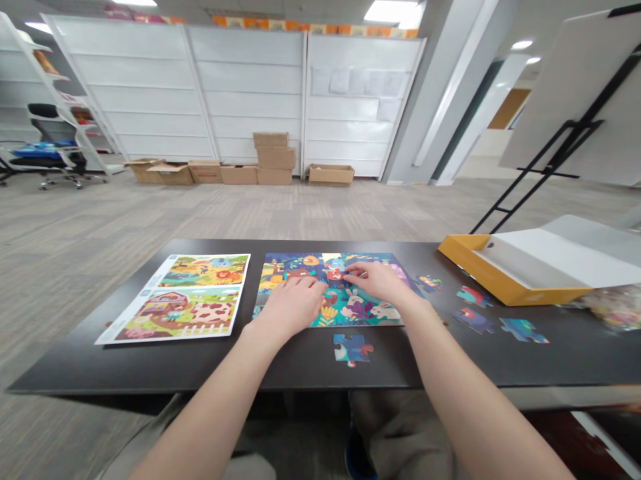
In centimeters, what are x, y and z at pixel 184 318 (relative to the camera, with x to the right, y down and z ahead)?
(-21.6, 16.5, 30.9)

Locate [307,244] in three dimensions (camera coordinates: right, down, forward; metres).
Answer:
(-0.103, 0.043, 1.521)

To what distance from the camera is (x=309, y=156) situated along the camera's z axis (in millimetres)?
2718

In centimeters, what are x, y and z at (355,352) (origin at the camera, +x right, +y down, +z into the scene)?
(4.8, 21.1, 29.1)

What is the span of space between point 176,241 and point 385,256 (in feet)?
5.010

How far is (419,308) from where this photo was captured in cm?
29.1

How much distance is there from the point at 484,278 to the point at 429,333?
0.263 metres

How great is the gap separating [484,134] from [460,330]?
3419 mm

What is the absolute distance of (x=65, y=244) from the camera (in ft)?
4.435

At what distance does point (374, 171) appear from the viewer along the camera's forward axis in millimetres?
3021

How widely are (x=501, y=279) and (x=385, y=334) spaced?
26.9 centimetres

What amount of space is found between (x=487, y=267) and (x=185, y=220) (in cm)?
197.3

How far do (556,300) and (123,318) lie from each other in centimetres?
74.4

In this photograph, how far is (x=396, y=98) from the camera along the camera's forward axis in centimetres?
232.9

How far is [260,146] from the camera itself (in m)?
2.266

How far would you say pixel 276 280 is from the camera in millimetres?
411

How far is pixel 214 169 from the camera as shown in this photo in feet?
8.260

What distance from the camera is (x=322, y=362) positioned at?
274 millimetres
